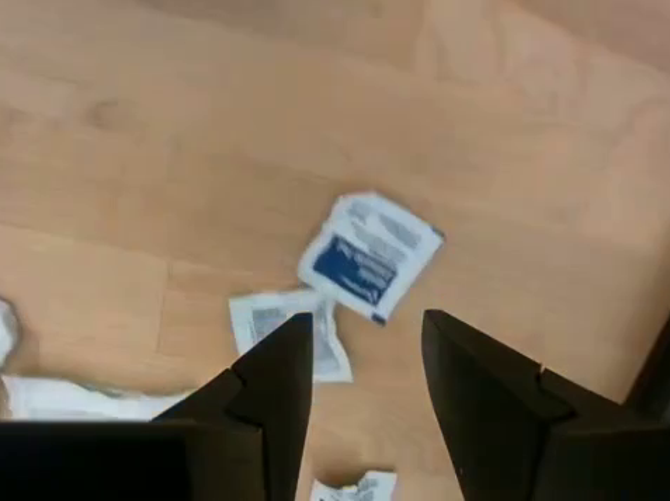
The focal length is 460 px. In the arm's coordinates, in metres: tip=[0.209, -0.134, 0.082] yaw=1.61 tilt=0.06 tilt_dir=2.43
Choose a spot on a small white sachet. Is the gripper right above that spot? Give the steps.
Small white sachet: pixel (374, 246)
Going straight down, the gripper lands at: (338, 230)
Gap right in the picture ≈ 0.016 m
Gap up in the picture ≈ -0.007 m
Picture right, in the arm's axes = (cos(yaw), sin(yaw)) = (cos(1.61), sin(1.61)) = (-0.039, 0.999)
Picture up, in the arm's axes = (-sin(yaw), cos(yaw)) = (-0.999, -0.039)
Move = gap right * picture right + gap up * picture up = 0.016 * (-0.039, 0.999) + (-0.007) * (-0.999, -0.039) = (0.006, 0.016) m
Goal = tip + move = (0.209, -0.134) + (0.006, 0.016) = (0.215, -0.118) m
Distance to move = sqrt(0.006^2 + 0.016^2) = 0.017 m
Lined up (within 0.02 m)? 0.017 < 0.02, so yes
